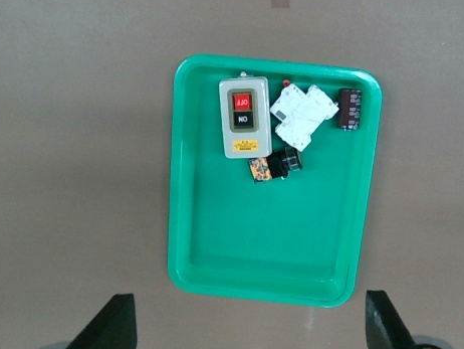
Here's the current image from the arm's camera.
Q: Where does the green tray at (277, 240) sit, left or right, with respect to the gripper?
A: right
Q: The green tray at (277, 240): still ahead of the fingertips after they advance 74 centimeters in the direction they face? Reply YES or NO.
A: NO
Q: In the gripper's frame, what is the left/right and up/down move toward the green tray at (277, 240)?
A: right 1.0 centimeters, down 10.0 centimeters
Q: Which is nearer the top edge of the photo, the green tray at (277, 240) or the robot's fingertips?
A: the green tray at (277, 240)
